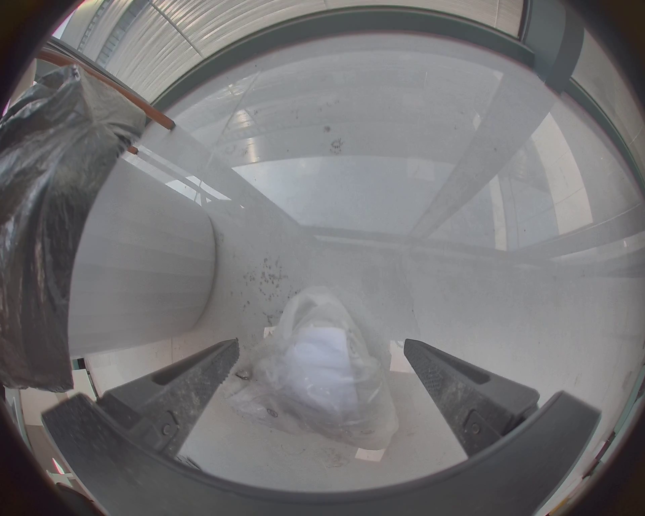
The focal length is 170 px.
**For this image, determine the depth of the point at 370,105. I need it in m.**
I'd estimate 0.154 m.

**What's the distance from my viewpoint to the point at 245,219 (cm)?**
Looks like 17.2 cm.

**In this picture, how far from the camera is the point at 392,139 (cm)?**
It's roughly 14.2 cm from the lens.

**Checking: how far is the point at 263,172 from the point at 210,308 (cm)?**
Somewhere around 16.1 cm.

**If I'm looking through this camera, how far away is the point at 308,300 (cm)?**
Its depth is about 13.6 cm.

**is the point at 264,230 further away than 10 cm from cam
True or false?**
True.

